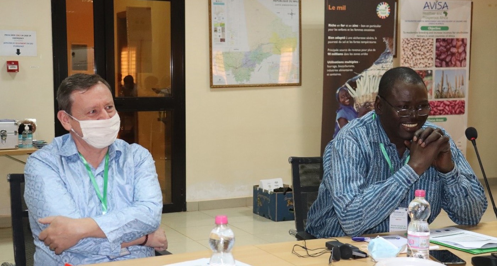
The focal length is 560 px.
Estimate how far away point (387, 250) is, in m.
1.873
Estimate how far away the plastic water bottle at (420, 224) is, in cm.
189.0
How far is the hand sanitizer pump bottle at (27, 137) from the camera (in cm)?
478.5
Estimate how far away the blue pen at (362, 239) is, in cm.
213.7
